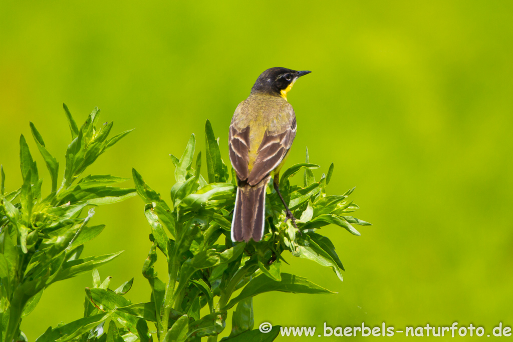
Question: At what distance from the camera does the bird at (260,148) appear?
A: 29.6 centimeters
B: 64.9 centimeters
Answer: B: 64.9 centimeters

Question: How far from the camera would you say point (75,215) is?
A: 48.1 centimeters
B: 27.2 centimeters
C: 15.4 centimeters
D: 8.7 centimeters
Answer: A: 48.1 centimeters

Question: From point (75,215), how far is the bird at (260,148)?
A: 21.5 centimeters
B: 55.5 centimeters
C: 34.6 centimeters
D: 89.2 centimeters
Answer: A: 21.5 centimeters

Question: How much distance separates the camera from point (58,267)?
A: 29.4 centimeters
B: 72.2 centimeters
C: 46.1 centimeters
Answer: C: 46.1 centimeters

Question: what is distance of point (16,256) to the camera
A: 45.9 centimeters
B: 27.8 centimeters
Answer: A: 45.9 centimeters

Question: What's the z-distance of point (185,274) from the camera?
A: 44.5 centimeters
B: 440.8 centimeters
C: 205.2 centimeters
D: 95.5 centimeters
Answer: A: 44.5 centimeters

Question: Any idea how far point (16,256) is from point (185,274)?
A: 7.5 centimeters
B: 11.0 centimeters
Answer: B: 11.0 centimeters

